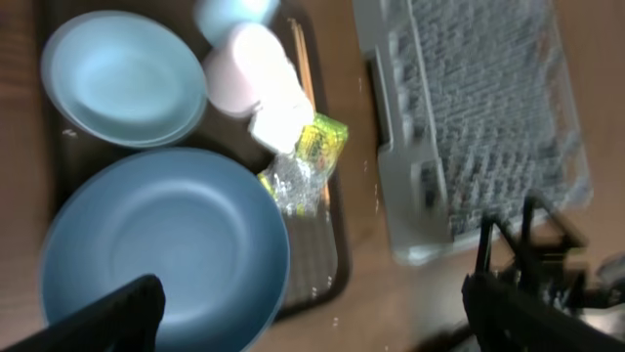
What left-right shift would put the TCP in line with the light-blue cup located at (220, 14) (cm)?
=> 9.8 centimetres to the left
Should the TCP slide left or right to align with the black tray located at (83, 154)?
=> Left
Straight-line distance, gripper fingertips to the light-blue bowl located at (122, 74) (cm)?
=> ~31.3 centimetres
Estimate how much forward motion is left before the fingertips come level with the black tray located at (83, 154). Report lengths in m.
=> ~0.196 metres
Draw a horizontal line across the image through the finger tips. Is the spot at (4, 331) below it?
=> Yes
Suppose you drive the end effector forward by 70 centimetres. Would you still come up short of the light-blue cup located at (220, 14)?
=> No
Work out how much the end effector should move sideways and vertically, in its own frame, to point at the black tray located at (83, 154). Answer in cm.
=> 21.2 centimetres to the left and 3.6 centimetres down
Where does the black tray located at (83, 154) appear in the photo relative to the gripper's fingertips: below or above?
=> Above
